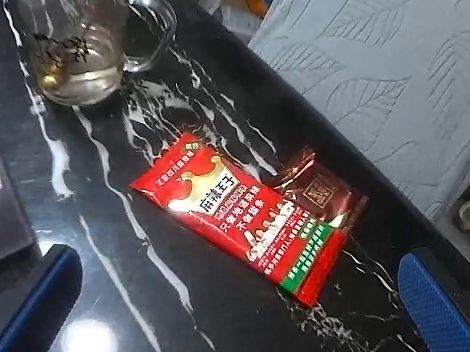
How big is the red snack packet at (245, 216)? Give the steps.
Real span: about 13.4 cm
Endpoints: (158, 159), (329, 271)
Apparent span = sqrt((329 - 158)^2 + (271 - 159)^2) = 204 px
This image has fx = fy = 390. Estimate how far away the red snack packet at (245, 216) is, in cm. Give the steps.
Depth = focal length * real span / apparent span = 390 * 13.4 / 204 = 25.6 cm
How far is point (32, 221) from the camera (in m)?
0.215
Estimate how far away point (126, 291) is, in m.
0.199
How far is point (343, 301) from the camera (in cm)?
21.6
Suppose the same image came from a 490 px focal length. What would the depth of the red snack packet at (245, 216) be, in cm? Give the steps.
Depth = focal length * real span / apparent span = 490 * 13.4 / 204 = 32.2 cm
